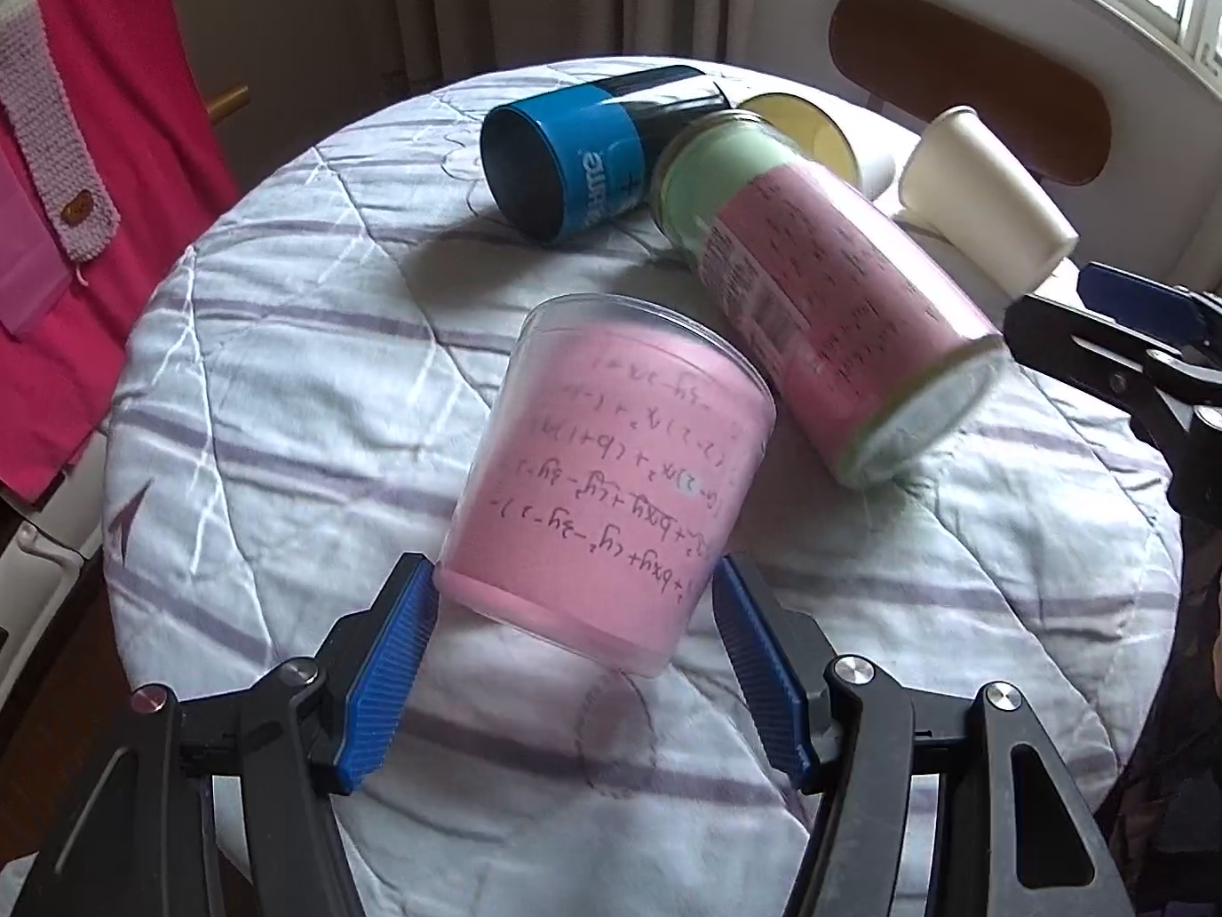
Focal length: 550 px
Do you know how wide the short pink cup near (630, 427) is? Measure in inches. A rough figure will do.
2
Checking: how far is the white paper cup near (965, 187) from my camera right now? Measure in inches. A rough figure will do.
8
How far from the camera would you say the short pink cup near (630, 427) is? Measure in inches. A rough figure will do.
4
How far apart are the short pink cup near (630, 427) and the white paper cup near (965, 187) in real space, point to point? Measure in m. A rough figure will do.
0.23
